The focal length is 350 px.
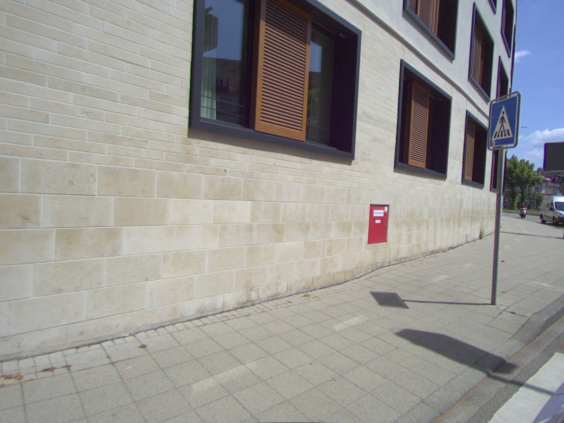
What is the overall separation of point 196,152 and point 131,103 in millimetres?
791

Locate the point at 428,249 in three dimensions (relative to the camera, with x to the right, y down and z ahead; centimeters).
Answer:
(357, 88, 837)

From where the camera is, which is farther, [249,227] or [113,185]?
[249,227]

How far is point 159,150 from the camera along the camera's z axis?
356 cm

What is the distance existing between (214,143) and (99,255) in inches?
63.0

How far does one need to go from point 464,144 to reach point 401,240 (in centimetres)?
466

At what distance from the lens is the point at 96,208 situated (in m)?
3.18

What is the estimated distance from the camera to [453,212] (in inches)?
374

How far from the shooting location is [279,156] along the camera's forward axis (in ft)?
15.3

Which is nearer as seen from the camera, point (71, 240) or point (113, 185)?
point (71, 240)

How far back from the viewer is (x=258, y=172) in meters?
4.45

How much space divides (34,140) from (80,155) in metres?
0.34

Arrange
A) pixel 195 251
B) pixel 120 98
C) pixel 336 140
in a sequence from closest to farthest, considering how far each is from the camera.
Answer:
1. pixel 120 98
2. pixel 195 251
3. pixel 336 140

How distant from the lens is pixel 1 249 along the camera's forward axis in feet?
9.01

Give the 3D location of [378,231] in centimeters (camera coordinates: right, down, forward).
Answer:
(184, 36, 660)

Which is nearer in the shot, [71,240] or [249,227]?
[71,240]

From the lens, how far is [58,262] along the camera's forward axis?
2.99m

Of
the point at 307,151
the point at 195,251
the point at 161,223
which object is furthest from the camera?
the point at 307,151

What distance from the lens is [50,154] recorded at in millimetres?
2918

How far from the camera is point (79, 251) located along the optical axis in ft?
10.2

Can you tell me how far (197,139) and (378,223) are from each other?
402 centimetres

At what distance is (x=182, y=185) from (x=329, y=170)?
8.16 feet

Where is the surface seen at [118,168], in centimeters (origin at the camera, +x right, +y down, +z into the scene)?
(-151, -38, 329)
